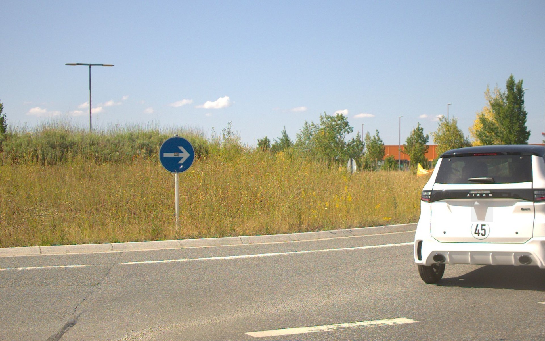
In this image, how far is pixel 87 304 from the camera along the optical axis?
9.45 meters

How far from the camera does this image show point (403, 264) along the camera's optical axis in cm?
1225

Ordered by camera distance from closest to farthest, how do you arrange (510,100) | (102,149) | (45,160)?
1. (45,160)
2. (102,149)
3. (510,100)

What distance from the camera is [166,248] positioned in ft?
46.0

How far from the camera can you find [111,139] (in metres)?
22.1

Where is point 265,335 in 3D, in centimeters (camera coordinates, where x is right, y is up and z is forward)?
(-4, -135, 785)

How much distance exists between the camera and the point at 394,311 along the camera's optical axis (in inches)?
349

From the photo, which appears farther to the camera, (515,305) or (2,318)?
(515,305)

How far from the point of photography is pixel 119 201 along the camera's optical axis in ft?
56.9

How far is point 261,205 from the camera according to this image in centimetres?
1832

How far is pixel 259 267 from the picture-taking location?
12035mm

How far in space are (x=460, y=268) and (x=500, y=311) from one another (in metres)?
0.96

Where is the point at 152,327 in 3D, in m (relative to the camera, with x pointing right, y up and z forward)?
(-0.99, -1.34, 8.17)

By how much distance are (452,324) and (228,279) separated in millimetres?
3373

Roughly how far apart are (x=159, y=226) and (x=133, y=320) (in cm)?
651

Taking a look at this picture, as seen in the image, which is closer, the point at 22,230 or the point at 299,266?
the point at 299,266

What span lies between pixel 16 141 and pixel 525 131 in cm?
4525

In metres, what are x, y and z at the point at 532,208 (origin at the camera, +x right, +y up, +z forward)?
(2.51, -0.40, 9.34)

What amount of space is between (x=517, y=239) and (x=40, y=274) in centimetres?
552

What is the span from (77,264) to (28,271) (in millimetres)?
903

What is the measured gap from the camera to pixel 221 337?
772 centimetres

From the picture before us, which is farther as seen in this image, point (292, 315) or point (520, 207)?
point (520, 207)

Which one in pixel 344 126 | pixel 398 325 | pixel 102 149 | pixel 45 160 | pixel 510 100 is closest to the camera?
pixel 398 325
